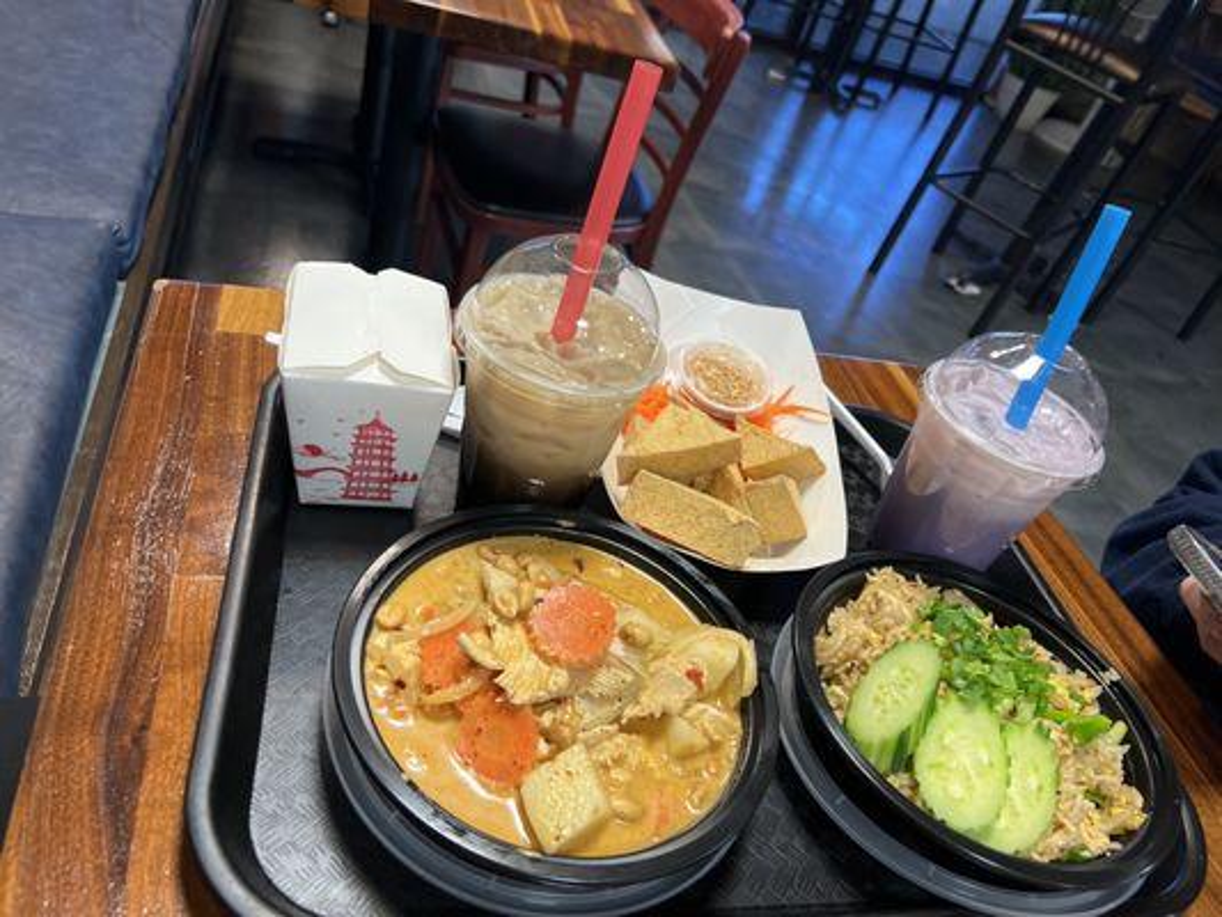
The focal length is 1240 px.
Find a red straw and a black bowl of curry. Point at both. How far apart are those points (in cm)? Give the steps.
Red straw: pixel (606, 196), depth ≈ 52.0 cm
Black bowl of curry: pixel (555, 700), depth ≈ 50.0 cm
Gap in the image plane ≈ 20.9 cm
Depth gap = 52.0 − 50.0 = 2.0 cm
Straight-line distance = √(gap in the image plane² + depth gap²) = √(20.9² + 2.0²) = 21.0 cm
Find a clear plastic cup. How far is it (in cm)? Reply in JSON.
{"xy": [546, 377], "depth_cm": 54.9}
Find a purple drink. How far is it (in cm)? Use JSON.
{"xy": [987, 452], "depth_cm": 61.3}
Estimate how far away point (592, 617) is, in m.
0.523
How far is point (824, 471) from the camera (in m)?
0.668
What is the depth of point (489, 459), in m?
0.598
